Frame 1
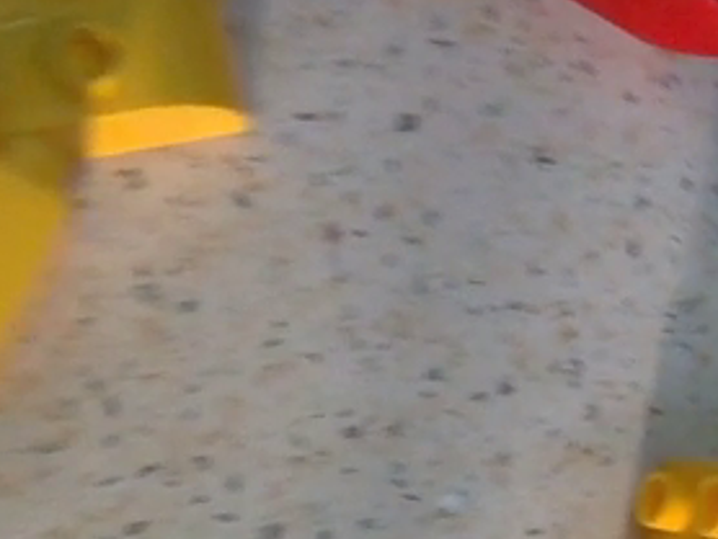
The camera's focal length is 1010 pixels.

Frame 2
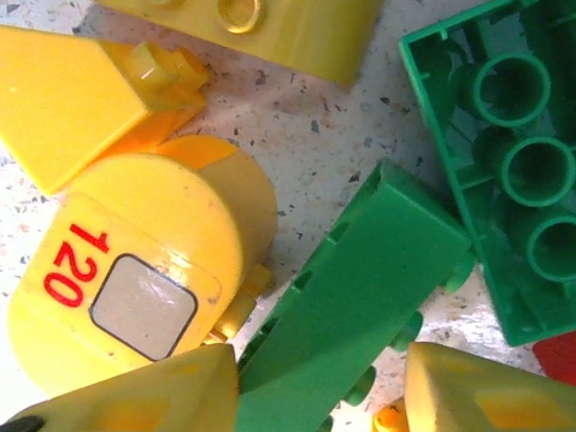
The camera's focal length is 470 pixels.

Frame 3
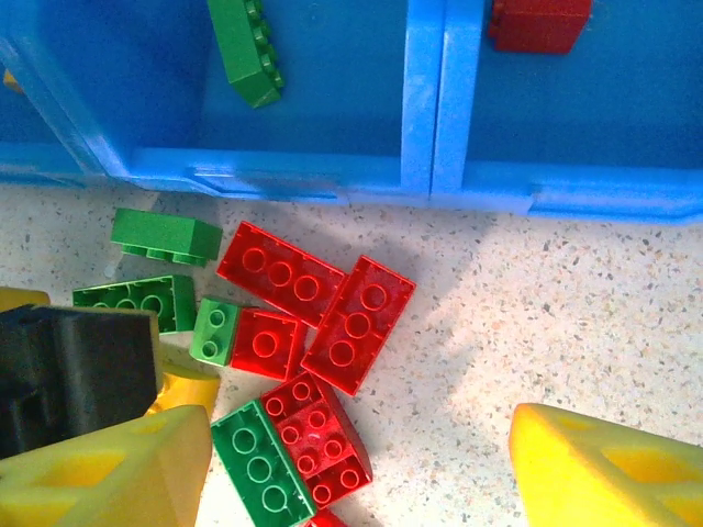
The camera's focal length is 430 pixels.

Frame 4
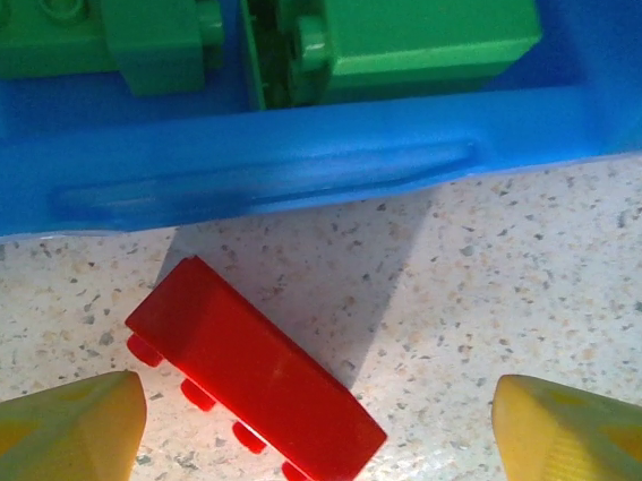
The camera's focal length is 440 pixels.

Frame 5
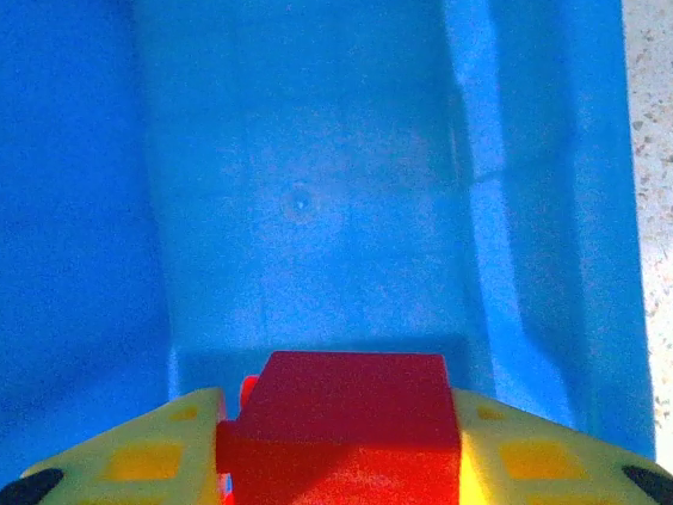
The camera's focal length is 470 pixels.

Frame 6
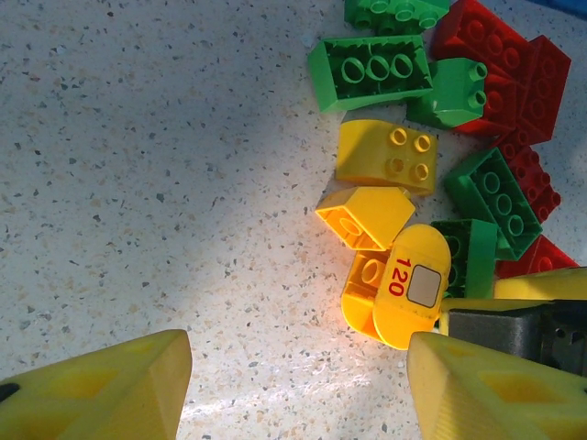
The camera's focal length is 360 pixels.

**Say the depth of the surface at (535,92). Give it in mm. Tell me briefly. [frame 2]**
Around 82 mm.

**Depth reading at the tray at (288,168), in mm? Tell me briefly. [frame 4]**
Somewhere near 75 mm.

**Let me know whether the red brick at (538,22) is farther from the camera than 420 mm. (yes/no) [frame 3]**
No.

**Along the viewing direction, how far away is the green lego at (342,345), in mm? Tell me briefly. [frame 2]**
Somewhere near 90 mm.

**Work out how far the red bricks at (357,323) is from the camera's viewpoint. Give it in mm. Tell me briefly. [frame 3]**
Somewhere near 215 mm.

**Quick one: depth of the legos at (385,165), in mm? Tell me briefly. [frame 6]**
186 mm, roughly.

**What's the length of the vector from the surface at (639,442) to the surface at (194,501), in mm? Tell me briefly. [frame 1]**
Just about 76 mm.

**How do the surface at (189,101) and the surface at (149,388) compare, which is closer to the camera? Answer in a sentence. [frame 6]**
It looks like the surface at (149,388) is nearer.

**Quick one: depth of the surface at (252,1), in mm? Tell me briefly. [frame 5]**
184 mm from the camera.

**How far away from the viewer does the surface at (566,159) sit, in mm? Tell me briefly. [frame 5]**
About 90 mm from the camera.

